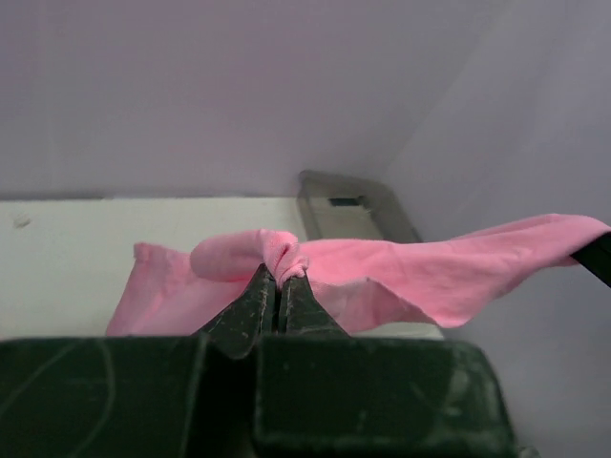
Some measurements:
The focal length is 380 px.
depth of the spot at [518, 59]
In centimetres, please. 76.4 cm, roughly.
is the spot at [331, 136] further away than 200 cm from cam No.
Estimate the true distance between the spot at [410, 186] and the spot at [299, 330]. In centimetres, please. Looks like 99.8 cm.
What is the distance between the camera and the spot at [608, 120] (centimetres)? Its depth is about 65.1 cm.
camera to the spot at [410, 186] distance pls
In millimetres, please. Roughly 1021 mm.
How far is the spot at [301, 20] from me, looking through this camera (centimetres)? Roughly 63.9 cm.
